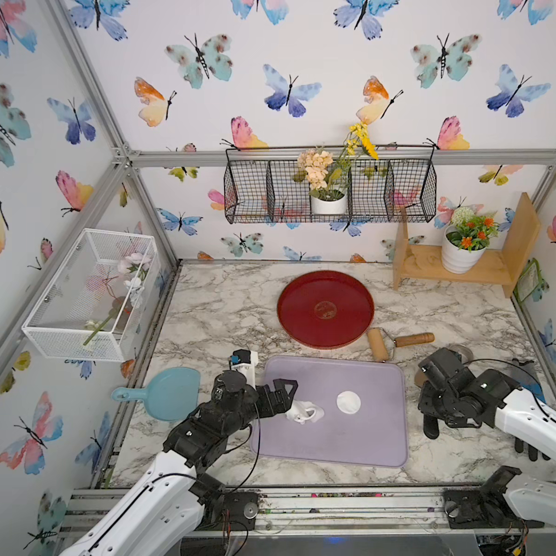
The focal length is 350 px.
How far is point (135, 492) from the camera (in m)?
0.50
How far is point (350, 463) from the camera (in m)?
0.82
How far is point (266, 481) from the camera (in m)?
0.80
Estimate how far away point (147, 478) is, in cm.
51.3
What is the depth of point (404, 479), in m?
0.80
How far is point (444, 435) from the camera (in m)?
0.86
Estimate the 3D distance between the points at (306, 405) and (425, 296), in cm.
53.0
